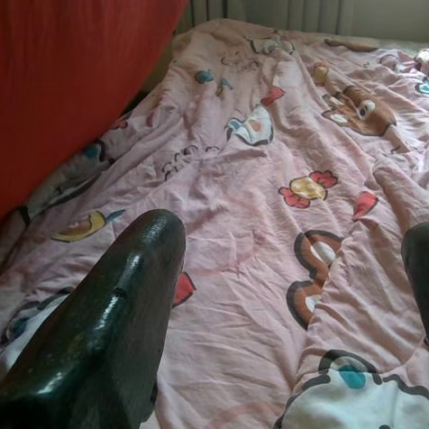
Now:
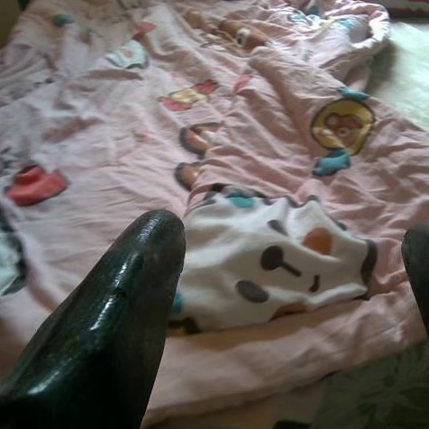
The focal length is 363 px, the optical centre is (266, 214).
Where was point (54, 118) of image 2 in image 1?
[189, 211]
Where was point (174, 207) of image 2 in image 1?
[285, 349]
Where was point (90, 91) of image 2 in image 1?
[220, 176]
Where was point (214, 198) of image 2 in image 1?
[328, 373]
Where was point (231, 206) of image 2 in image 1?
[343, 387]
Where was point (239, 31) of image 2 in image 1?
[364, 102]
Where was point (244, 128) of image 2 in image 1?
[362, 269]
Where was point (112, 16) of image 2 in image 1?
[243, 60]
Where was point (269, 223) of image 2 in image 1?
[380, 427]
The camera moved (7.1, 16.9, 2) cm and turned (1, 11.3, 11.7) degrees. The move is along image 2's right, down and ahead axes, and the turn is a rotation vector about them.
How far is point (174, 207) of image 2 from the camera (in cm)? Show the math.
Match in image 1: (285, 349)
Lens distortion: small
Corrected for the turn = (285, 349) rotated by (-1, -11.3, -11.7) degrees = (241, 357)
Disparity in y = 357 - 207 = 150 px
Pixels from centre = 357 - 214 = 143 px
Depth = (focal length * move down - pixels from centre * move ahead) / disparity = (363 * 16.9 - 143 * 2) / 150 = (6134.7 - 286) / 150 = 5848.7 / 150 = 39.0 cm
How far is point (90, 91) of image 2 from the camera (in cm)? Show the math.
Match in image 1: (220, 176)
Lens distortion: small
Corrected for the turn = (220, 176) rotated by (-1, -11.3, -11.7) degrees = (138, 199)
Disparity in y = 199 - 91 = 108 px
Pixels from centre = 199 - 214 = -15 px
Depth = (focal length * move down - pixels from centre * move ahead) / disparity = (363 * 16.9 - (-15) * 2) / 108 = (6134.7 - (-30)) / 108 = 6164.7 / 108 = 57.1 cm
